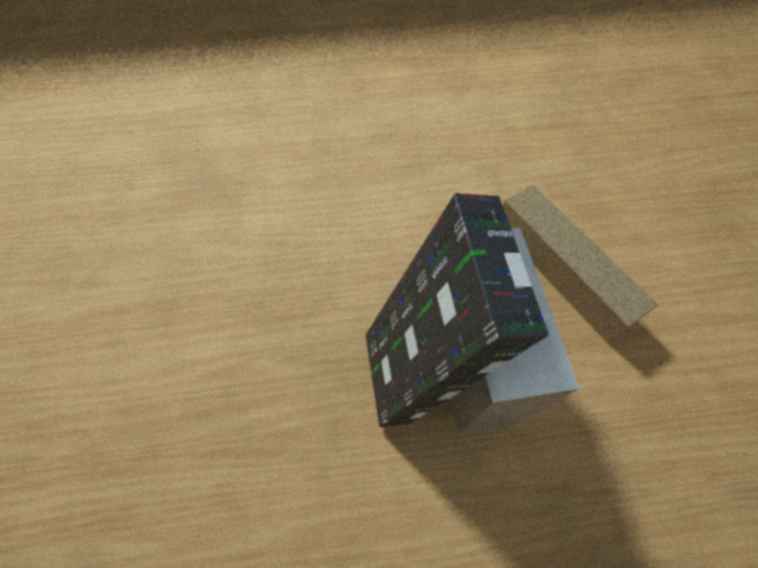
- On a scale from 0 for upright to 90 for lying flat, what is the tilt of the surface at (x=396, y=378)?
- Around 16 deg
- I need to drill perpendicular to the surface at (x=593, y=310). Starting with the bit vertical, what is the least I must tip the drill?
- Around 90 deg
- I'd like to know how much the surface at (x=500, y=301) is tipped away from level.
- Around 16 deg
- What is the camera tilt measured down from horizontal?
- Around 63 deg
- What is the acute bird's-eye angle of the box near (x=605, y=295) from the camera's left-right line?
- Around 57 deg
